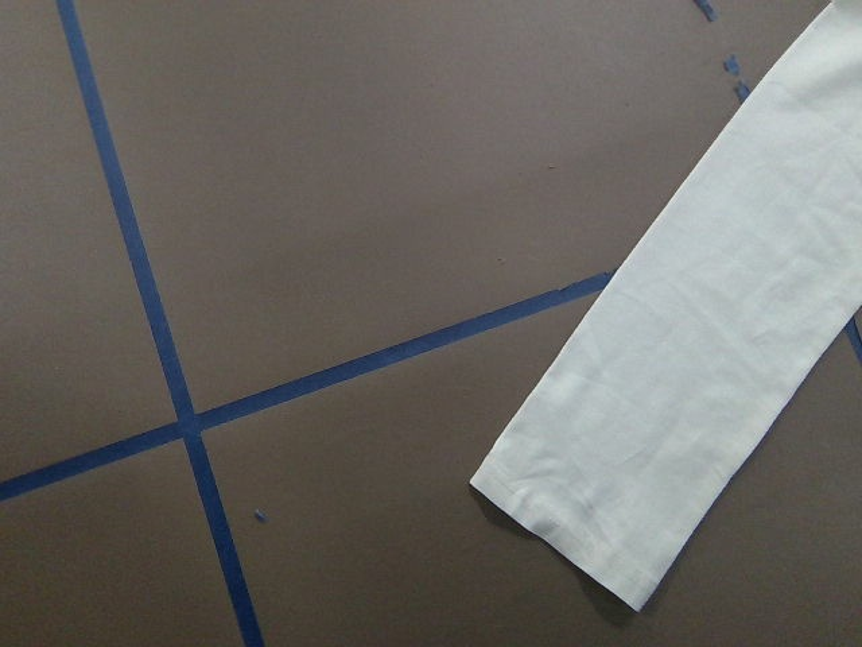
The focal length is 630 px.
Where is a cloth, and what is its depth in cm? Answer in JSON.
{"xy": [737, 289], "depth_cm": 38.6}
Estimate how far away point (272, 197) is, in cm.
38.0
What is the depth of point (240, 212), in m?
0.378
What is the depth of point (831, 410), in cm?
37.8
